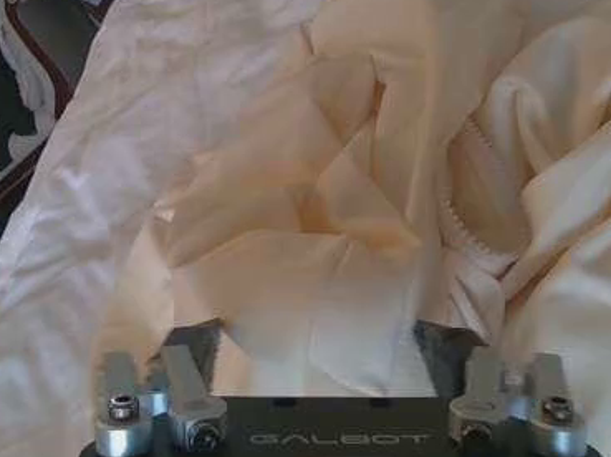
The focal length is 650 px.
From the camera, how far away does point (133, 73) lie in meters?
1.01

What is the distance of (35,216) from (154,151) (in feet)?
0.76

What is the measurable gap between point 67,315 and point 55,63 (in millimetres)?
2726

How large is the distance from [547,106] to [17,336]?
20.24 inches

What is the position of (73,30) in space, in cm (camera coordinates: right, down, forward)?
(-117.8, -100.7, 320.5)

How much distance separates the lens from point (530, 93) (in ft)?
0.89

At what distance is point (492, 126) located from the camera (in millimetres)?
283

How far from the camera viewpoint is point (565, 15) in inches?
14.18

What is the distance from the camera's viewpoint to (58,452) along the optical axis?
436mm

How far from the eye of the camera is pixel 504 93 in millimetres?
281

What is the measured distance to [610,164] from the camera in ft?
0.77

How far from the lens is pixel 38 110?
312.4 centimetres

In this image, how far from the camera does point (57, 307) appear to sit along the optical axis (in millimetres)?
596

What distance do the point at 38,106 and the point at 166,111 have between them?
270.7 centimetres

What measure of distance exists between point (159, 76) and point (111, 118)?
0.09 meters

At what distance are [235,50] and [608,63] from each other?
51.2 centimetres

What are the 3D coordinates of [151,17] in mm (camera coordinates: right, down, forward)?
(-298, -409, 1226)

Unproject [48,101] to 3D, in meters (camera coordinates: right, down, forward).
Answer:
(-1.249, -0.617, 3.084)
